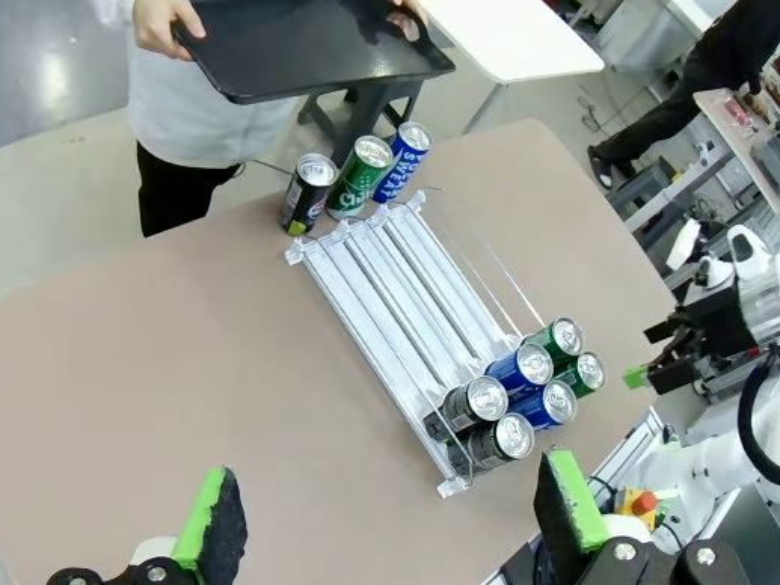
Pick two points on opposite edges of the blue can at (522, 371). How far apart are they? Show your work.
Actual size: about 5.2 cm
Endpoints: (511, 354), (535, 391)
Size in pixels = sqrt((535 - 511)^2 + (391 - 354)^2) = 44 px
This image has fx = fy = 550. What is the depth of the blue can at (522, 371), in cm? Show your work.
Distance = focal length * actual size / size in pixels = 550 * 5.2 / 44 = 65.0 cm
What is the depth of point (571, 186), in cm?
102.0
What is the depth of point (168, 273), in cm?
65.2
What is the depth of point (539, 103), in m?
2.782
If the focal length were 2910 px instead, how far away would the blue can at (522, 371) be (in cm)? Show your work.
Distance = focal length * actual size / size in pixels = 2910 * 5.2 / 44 = 343.9 cm
